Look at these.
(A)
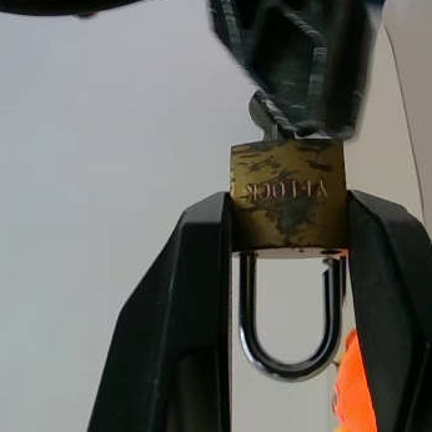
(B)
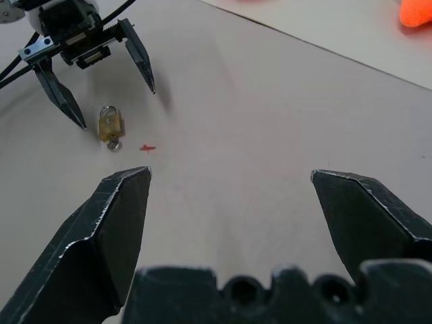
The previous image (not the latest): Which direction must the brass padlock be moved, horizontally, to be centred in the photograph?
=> left
